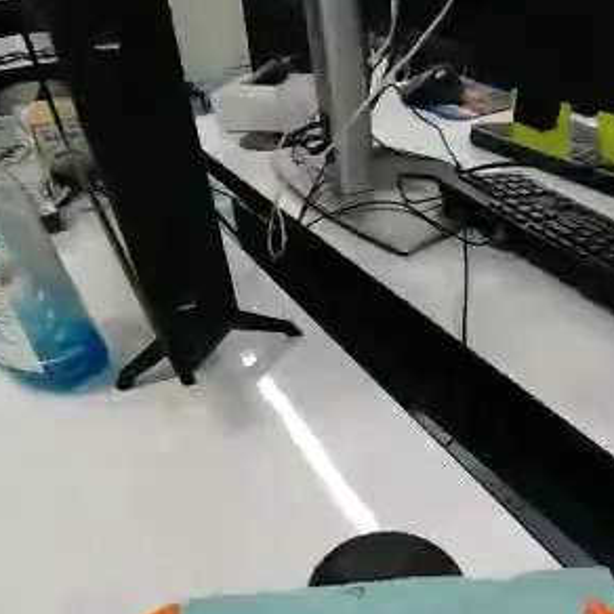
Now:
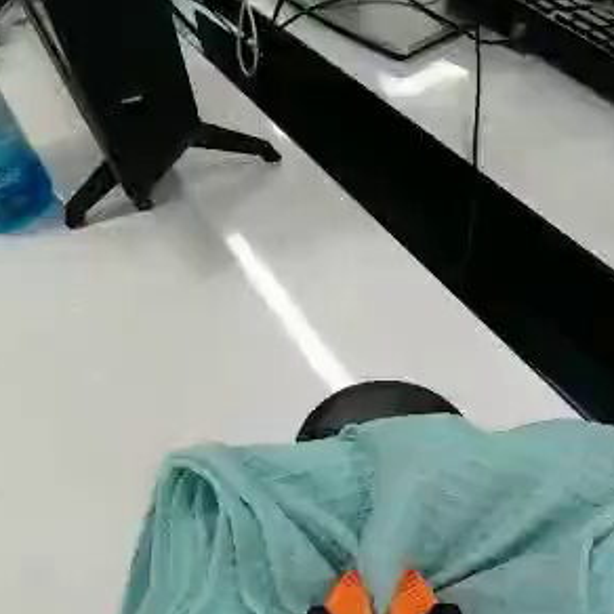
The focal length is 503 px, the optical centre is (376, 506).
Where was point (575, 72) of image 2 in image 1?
[546, 267]
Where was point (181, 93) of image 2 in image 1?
[225, 290]
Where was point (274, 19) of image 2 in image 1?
[299, 220]
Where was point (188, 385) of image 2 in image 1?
[215, 532]
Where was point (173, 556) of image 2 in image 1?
out of view
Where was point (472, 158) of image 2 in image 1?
[462, 337]
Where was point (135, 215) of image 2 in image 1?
[178, 381]
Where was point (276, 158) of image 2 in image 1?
[298, 334]
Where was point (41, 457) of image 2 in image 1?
[78, 597]
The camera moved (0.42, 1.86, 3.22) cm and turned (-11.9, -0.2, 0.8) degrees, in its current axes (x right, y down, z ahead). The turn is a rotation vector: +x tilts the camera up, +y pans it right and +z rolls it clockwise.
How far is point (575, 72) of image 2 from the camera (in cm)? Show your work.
Match in image 1: (546, 267)
Lens distortion: too large to triangulate
Depth by eye ≈ 40.5 cm
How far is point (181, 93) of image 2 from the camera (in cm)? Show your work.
Match in image 1: (225, 290)
Lens distortion: too large to triangulate
Depth by eye ≈ 27.2 cm
